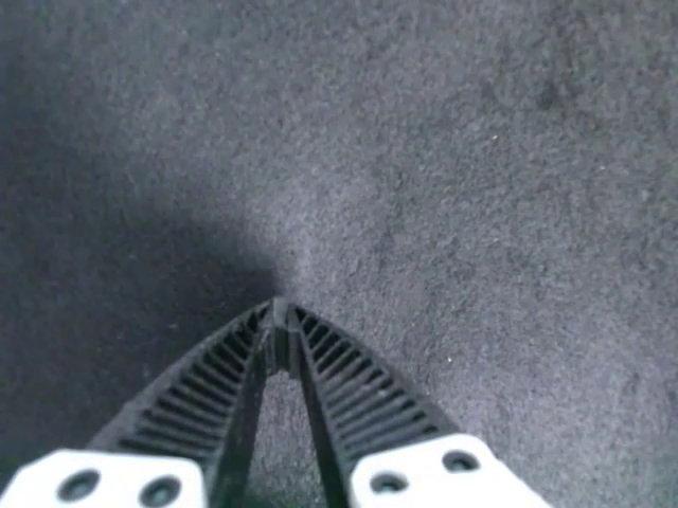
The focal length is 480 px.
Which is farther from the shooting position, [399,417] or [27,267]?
[27,267]

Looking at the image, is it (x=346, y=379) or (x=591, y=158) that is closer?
(x=346, y=379)

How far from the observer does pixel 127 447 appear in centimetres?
8.5

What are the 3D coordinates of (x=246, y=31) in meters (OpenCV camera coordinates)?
(-0.028, -0.067, 0.146)

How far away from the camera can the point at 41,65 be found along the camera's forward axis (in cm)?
13.6

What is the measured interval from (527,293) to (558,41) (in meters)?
0.079

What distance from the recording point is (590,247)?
152 millimetres

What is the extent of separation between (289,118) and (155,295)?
68 mm

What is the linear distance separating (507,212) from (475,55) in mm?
50

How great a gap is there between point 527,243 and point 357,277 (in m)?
0.055

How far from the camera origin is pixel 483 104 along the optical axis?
15.4 centimetres

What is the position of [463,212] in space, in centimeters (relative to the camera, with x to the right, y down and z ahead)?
(3.9, -1.2, 15.1)

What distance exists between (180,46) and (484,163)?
100 millimetres

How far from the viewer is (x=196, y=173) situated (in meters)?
0.144

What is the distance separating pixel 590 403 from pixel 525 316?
3.3cm

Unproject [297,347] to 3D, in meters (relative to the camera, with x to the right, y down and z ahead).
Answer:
(-0.010, 0.024, 0.117)

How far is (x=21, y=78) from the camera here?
13.5 centimetres

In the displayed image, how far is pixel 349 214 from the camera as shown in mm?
150

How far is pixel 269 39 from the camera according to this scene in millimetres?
147

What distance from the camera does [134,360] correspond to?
0.140m
